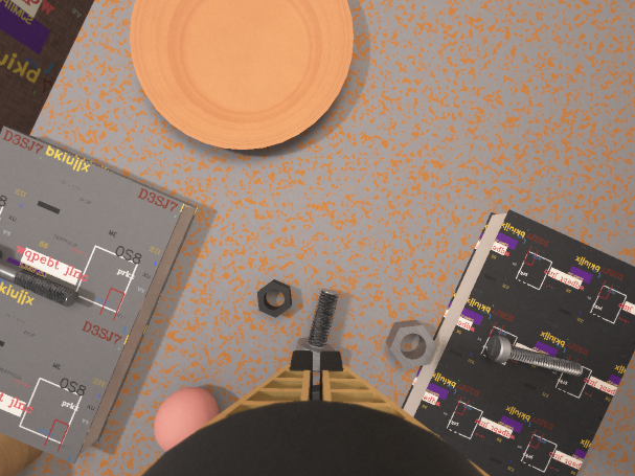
sensor-to-ball located at column 183, row 415 distance (cm): 22.6
the nut located at column 270, row 308 distance to camera (cm): 25.8
depth of the bolt located at column 320, row 327 (cm): 24.6
measured depth of point column 474, row 439 (cm): 24.2
range the bolt located at column 320, row 327 to the book located at column 541, row 315 (cm): 17.0
the book located at column 541, row 315 camera distance (cm): 24.2
the ball located at column 183, row 415 distance from the nut located at column 270, row 308 (cm): 9.7
